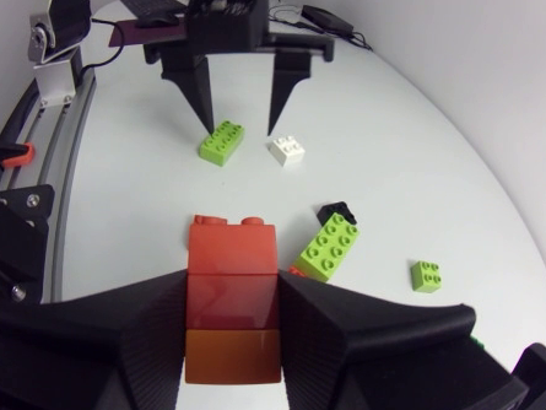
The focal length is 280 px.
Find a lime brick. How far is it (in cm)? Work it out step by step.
Location: (221, 141)
Edges: (210, 133), (234, 151)
Span in pixels = √((234 − 210)² + (151 − 133)²) = 30 px
True span ≈ 3.7 cm
Distance = focal length × true span / span in pixels = 280 × 3.7 / 30 = 34.5 cm
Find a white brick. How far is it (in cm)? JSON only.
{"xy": [286, 150], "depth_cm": 33.5}
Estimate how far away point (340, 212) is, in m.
0.290
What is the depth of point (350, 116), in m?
0.469
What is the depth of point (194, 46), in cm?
15.0
